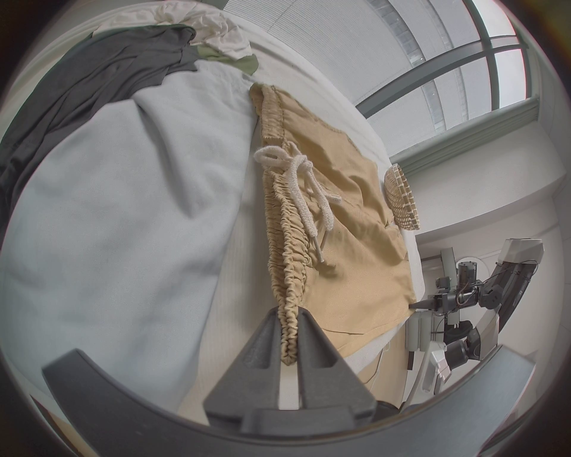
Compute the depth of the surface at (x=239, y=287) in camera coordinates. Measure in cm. 12 cm
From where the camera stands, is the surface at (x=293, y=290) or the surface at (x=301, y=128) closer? the surface at (x=293, y=290)
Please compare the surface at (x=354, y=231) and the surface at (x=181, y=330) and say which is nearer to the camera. the surface at (x=181, y=330)
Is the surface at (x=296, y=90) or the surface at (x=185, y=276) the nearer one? the surface at (x=185, y=276)
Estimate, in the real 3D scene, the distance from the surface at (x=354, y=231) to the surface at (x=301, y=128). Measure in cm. 17 cm
